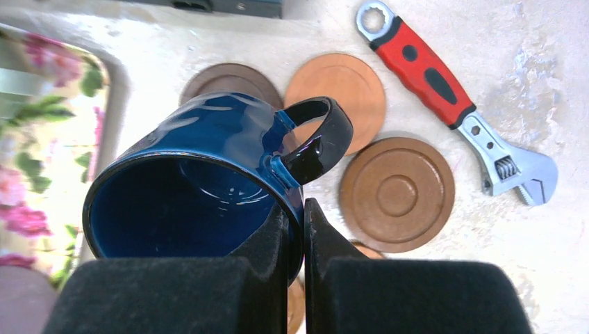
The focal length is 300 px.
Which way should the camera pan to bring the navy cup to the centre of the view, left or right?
left
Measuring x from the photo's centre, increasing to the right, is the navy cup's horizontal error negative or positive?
negative
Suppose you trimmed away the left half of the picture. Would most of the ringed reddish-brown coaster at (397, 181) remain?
yes
